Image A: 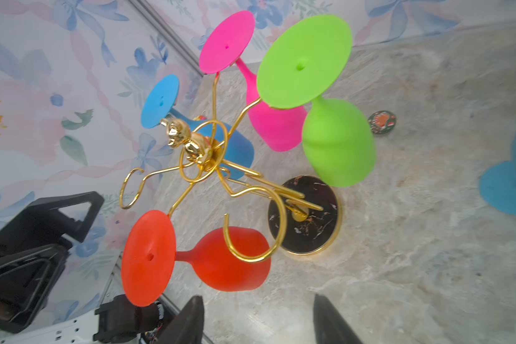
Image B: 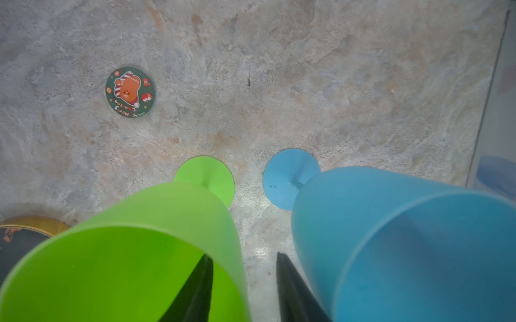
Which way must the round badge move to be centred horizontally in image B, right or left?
Right
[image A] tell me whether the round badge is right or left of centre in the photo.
Right
